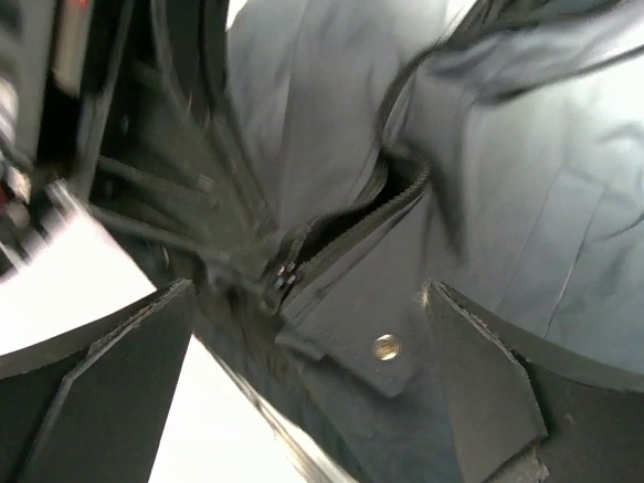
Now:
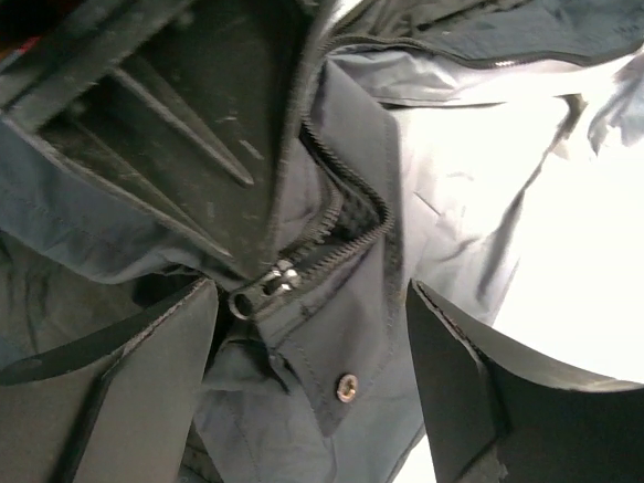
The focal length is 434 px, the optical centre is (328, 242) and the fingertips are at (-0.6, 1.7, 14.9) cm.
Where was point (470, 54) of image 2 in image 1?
[582, 6]
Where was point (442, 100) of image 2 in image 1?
[574, 64]
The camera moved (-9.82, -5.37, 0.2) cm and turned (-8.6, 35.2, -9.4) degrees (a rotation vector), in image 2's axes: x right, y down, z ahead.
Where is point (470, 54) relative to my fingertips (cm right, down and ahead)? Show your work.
Same point in image 1: (582, 6)
Lens distortion: small
Corrected for the turn = (582, 6) rotated by (8.6, -35.2, 9.4) degrees = (335, -17)
Shift in x = 335 - 470 = -135 px
Pixels from centre = 335 - 328 = 7 px
Depth = (focal length * move right - pixels from centre * move ahead) / shift = (434 * (-9.82) - 7 * 0.2) / (-135) = (-4261.88 - 1.4) / (-135) = -4263.28 / (-135) = 31.6 cm
Right of the camera = (x - centre x) * depth / focal length = (470 - 328) * 31.6 / 434 = 10.3 cm
Down from the camera = (y - centre y) * depth / focal length = (54 - 242) * 31.6 / 434 = -13.7 cm
Offset = (right, down, depth) - fingertips = (10.3, -13.7, 31.6) - (-0.6, 1.7, 14.9) = (10.9, -15.4, 16.7) cm
Between the fingers? no
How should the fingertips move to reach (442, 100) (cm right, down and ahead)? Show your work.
Same point in image 1: (574, 64)
Lens distortion: small
Corrected for the turn = (574, 64) rotated by (8.6, -35.2, 9.4) degrees = (319, 34)
Shift in x = 319 - 442 = -123 px
Pixels from centre = 319 - 328 = -9 px
Depth = (focal length * move right - pixels from centre * move ahead) / shift = (434 * (-9.82) - (-9) * 0.2) / (-123) = (-4261.88 - (-1.8)) / (-123) = -4260.08 / (-123) = 34.6 cm
Right of the camera = (x - centre x) * depth / focal length = (442 - 328) * 34.6 / 434 = 9.1 cm
Down from the camera = (y - centre y) * depth / focal length = (100 - 242) * 34.6 / 434 = -11.3 cm
Offset = (right, down, depth) - fingertips = (9.1, -11.3, 34.6) - (-0.6, 1.7, 14.9) = (9.7, -13.0, 19.7) cm
Between the fingers? no
